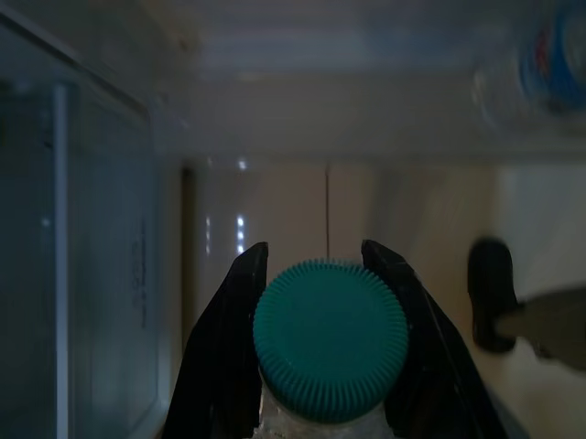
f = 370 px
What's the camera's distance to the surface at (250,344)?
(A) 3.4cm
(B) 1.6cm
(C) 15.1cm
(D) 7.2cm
D

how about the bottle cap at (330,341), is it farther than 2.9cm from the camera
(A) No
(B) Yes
B

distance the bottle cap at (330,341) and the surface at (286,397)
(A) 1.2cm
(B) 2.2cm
A

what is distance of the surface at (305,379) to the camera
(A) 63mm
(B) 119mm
A

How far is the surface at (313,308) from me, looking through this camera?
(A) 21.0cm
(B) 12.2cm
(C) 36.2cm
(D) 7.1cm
D

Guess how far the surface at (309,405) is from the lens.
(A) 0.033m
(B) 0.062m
B

